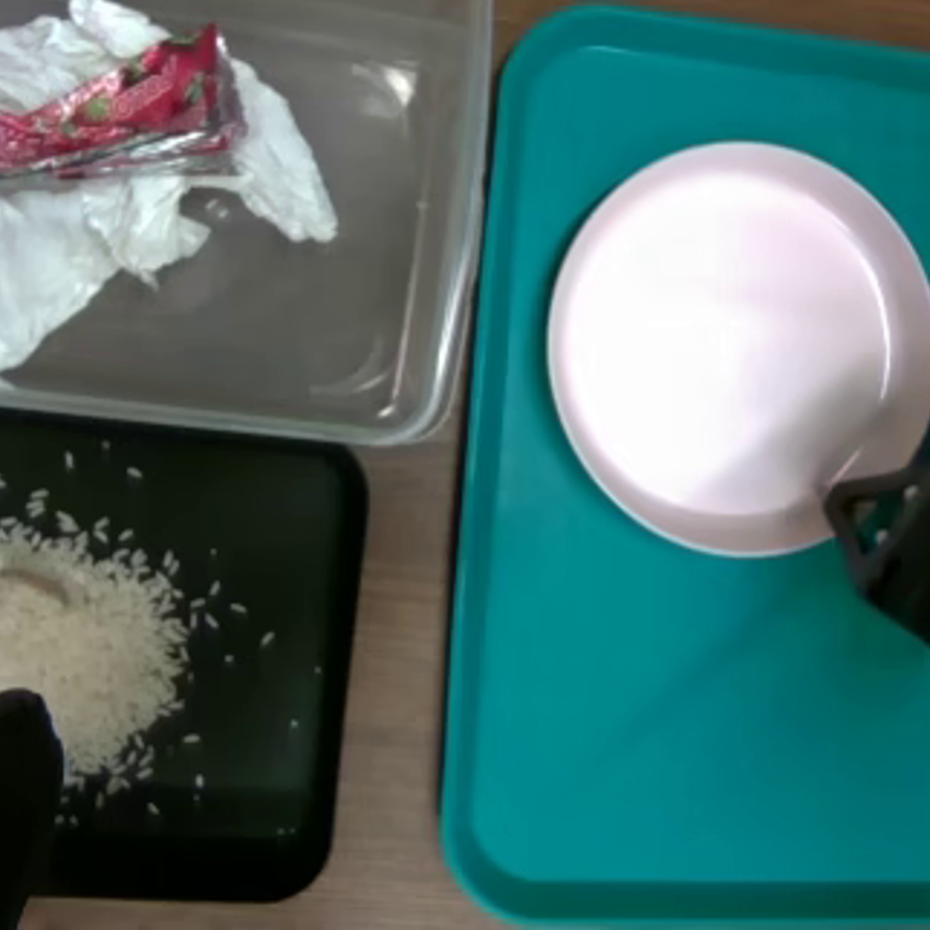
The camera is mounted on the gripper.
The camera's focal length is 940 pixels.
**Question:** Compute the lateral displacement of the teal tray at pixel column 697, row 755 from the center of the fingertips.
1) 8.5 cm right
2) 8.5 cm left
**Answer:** 1) 8.5 cm right

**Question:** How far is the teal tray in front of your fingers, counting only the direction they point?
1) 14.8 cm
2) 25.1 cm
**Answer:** 2) 25.1 cm

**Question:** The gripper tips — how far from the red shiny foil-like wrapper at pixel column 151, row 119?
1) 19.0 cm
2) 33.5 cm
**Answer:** 2) 33.5 cm

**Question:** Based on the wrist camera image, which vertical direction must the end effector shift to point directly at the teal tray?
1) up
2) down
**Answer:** 2) down

